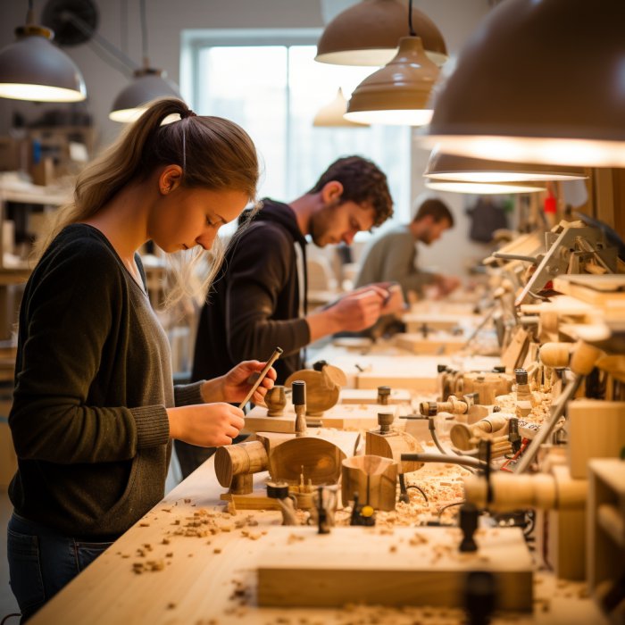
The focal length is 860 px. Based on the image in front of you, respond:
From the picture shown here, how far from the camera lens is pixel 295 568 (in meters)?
1.26

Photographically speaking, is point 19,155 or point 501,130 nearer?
point 501,130

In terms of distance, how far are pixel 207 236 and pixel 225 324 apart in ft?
3.98

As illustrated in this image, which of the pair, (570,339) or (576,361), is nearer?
(576,361)

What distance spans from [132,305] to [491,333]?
309cm

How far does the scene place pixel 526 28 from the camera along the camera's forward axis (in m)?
1.10

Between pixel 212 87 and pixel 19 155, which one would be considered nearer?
pixel 19 155

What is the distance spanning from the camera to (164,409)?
1761 millimetres

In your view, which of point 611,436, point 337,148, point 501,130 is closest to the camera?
point 501,130

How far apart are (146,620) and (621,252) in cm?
131

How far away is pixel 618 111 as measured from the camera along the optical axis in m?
1.04

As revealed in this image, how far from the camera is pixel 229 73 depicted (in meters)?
10.8

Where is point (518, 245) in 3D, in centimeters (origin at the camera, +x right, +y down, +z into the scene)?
(78, -25, 324)

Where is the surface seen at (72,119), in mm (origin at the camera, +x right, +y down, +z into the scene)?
(-2827, -2280, 10117)

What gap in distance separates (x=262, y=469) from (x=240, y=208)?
24.0 inches

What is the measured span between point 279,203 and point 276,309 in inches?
15.9

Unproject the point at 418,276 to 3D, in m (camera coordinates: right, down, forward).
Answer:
(0.88, -0.30, 7.10)

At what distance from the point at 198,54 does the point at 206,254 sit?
874cm

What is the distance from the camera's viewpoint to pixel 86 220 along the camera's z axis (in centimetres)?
188

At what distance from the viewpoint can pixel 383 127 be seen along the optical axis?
10.8 meters

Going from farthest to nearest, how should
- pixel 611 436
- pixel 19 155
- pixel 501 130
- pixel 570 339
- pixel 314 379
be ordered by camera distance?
pixel 19 155
pixel 314 379
pixel 570 339
pixel 611 436
pixel 501 130

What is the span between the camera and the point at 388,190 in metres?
3.44

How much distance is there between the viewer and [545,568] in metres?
1.39
